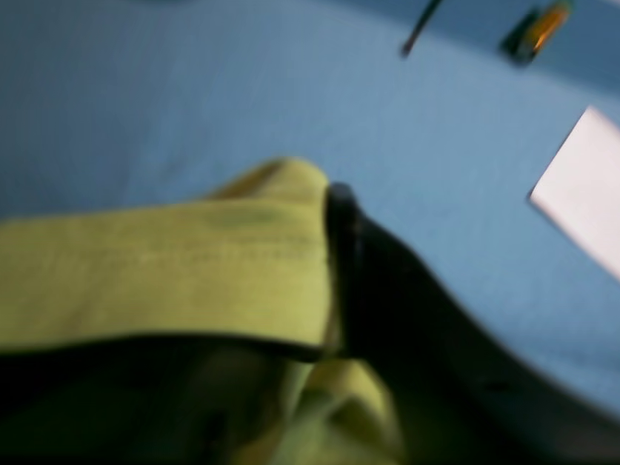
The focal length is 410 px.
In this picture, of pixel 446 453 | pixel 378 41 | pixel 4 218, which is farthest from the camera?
pixel 378 41

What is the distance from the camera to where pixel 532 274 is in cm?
18.3

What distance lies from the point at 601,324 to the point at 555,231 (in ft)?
0.154

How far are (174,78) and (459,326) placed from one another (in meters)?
0.157

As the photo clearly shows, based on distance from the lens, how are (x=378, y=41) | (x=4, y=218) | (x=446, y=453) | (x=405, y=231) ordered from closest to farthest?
(x=446, y=453) → (x=4, y=218) → (x=405, y=231) → (x=378, y=41)

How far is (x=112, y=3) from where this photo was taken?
0.180 meters

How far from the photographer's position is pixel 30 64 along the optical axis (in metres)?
0.162

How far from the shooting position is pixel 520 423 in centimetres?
4.9

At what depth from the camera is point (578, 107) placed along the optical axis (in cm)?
23.1

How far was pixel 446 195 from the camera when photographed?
18.7cm

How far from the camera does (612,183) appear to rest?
0.216m

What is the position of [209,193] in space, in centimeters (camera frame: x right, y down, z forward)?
(-3.9, -1.5, 16.1)

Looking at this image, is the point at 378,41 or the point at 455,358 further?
the point at 378,41

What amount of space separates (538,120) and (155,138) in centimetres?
19.6

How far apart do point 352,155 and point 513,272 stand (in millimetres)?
90

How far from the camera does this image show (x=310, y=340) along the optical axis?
0.095 m

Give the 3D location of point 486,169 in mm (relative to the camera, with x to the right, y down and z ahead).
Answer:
(87, -31, 198)

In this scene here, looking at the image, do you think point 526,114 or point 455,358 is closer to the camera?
point 455,358

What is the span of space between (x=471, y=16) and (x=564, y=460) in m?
0.254

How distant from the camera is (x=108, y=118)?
6.36 inches

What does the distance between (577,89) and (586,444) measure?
0.254m

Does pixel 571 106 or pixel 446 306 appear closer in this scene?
pixel 446 306

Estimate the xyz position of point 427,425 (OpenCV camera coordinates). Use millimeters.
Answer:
(19, 32, 66)
